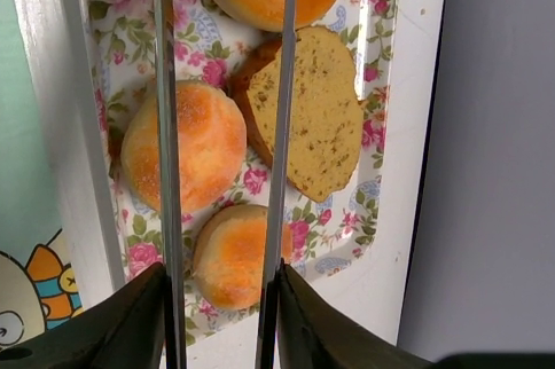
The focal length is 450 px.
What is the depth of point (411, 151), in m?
0.391
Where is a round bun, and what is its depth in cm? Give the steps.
Pixel: (231, 243)
Edge pixels: (224, 309), (233, 206)
Apparent size = √((233 - 224)² + (309 - 206)²) = 103 px
Physical size ≈ 6.1 cm
Depth = focal length · physical size / apparent size = 450 · 6.1 / 103 = 26.7 cm
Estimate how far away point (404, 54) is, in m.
0.343
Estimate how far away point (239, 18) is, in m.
0.222
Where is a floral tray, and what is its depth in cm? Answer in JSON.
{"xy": [333, 229], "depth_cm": 35.6}
